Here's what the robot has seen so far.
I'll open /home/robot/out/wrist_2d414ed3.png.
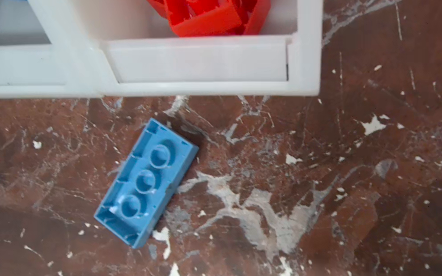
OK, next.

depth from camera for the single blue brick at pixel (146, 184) 192 millimetres
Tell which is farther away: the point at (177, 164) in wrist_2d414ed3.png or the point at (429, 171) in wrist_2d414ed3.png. The point at (177, 164) in wrist_2d414ed3.png
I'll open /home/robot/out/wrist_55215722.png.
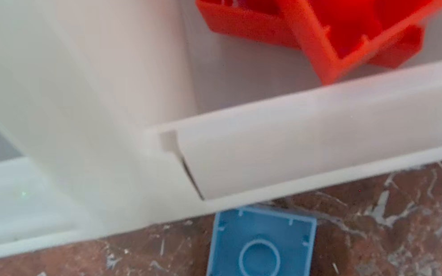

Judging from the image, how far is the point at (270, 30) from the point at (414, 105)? 49 millimetres
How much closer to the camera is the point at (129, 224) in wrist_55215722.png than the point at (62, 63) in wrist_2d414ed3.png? 91 millimetres
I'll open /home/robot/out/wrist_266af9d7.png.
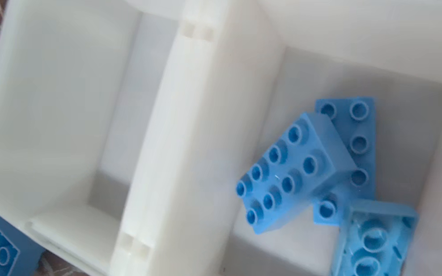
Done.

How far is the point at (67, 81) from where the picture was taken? 211 millimetres
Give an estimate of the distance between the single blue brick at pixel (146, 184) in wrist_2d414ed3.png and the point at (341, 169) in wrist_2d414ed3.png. 116 millimetres
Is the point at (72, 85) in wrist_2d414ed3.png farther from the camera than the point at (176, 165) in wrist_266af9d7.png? Yes
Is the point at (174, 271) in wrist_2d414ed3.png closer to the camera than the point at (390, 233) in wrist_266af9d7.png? No
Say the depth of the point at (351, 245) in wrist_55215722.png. 100 millimetres
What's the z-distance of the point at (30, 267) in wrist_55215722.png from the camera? 125 millimetres
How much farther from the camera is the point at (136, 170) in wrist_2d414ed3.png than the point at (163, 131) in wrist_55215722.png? 132 millimetres
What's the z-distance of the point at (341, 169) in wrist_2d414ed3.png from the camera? 162 millimetres
